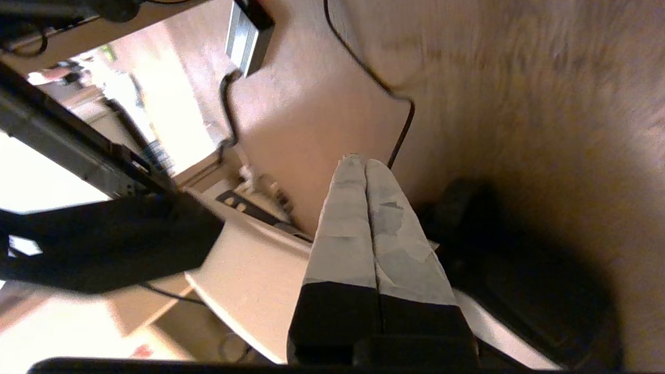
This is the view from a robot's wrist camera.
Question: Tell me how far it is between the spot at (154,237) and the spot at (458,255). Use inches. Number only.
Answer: 14.3

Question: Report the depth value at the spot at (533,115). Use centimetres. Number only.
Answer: 45.5

